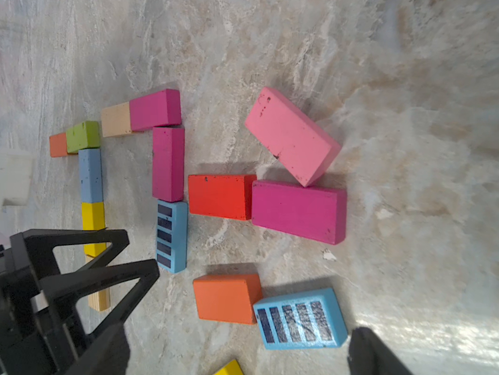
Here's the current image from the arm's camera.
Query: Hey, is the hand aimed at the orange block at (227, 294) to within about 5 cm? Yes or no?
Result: no
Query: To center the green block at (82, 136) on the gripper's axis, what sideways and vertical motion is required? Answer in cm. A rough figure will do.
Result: left by 20 cm, down by 6 cm
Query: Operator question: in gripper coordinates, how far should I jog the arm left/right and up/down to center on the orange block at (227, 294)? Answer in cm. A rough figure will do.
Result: left by 1 cm, down by 10 cm
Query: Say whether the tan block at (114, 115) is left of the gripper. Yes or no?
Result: yes
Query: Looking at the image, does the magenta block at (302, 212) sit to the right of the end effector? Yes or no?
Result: yes
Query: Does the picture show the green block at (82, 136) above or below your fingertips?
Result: above
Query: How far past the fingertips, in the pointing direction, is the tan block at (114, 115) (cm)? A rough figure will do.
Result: 26 cm
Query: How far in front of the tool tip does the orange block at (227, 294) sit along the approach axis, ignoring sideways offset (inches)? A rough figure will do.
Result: 4 in
